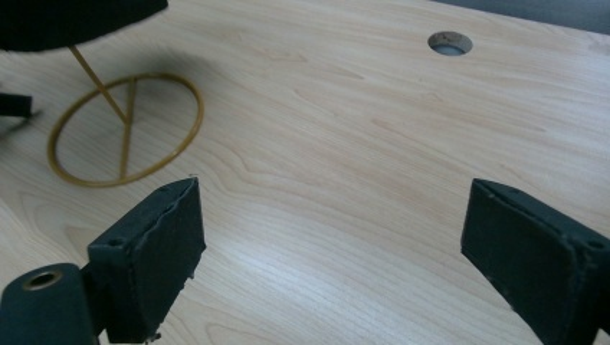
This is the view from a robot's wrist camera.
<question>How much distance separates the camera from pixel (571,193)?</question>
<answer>About 25.1 centimetres</answer>
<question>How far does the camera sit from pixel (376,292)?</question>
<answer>About 21.9 centimetres</answer>
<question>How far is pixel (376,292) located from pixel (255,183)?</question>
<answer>About 13.5 centimetres</answer>
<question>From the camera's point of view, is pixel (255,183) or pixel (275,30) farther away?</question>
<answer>Pixel (275,30)</answer>
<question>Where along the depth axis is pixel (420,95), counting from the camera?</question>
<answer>About 32.8 centimetres</answer>
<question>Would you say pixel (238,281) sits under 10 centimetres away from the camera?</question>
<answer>No</answer>
